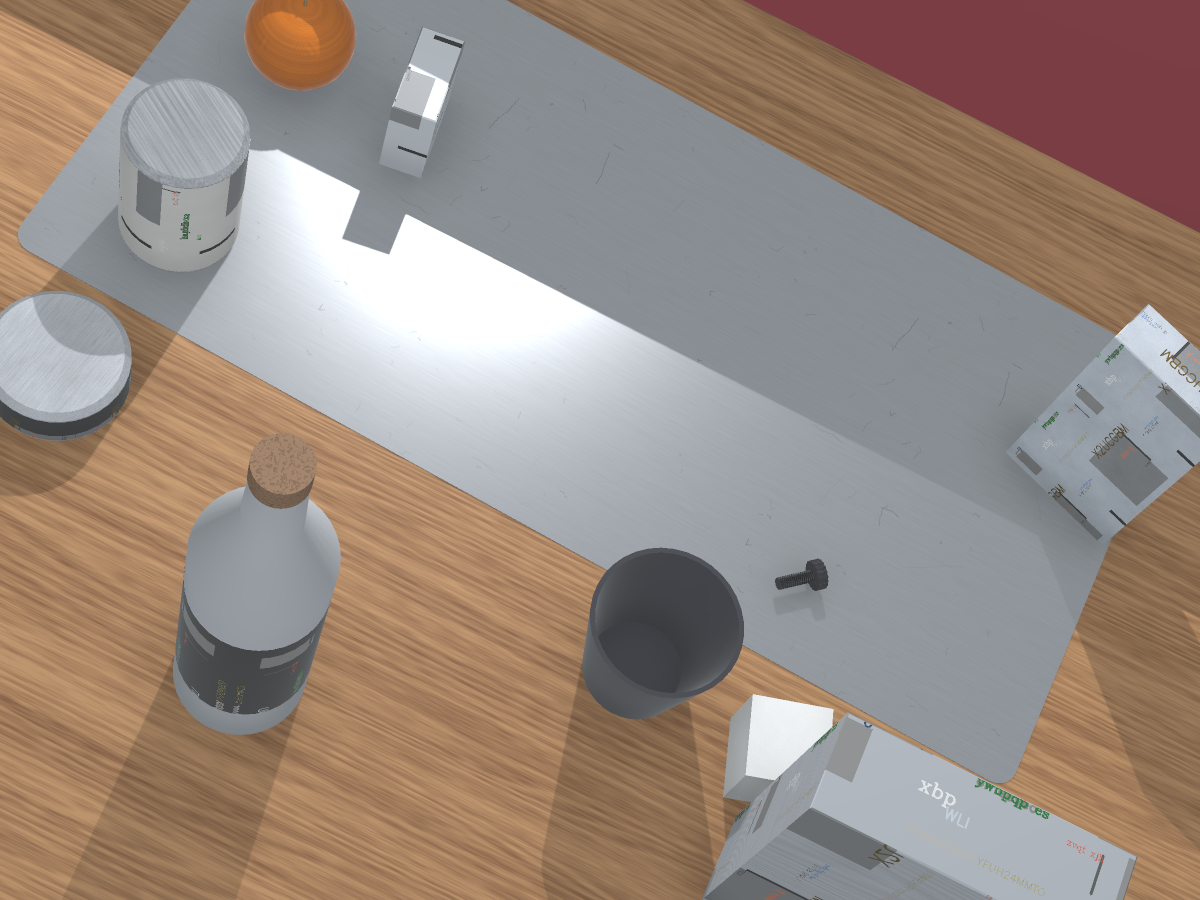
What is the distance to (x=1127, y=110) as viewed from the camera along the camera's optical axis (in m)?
1.734

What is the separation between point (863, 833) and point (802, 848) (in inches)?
2.28

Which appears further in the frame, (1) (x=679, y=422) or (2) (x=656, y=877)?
(1) (x=679, y=422)

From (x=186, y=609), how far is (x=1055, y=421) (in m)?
0.561

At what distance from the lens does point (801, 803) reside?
3.569 feet

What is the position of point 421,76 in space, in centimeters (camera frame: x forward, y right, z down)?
(134.9, -11.1, -23.2)

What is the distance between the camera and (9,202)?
133.1cm

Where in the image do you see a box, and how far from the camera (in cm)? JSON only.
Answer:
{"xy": [421, 102], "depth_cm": 134.1}

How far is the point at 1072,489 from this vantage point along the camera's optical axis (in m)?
1.382

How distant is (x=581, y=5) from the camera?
1483 millimetres

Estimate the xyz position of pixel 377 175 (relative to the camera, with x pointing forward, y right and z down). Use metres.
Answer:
(1.394, -0.143, -0.176)

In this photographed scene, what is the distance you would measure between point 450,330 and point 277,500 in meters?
0.400

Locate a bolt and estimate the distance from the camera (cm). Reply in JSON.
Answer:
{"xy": [808, 576], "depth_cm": 132.9}

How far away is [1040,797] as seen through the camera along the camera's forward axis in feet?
4.324

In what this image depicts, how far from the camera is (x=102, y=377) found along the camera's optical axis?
1.260 m

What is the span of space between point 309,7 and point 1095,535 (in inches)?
23.70

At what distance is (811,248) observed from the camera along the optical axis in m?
1.442

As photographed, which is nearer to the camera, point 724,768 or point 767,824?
point 767,824

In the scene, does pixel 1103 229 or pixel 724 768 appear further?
pixel 1103 229
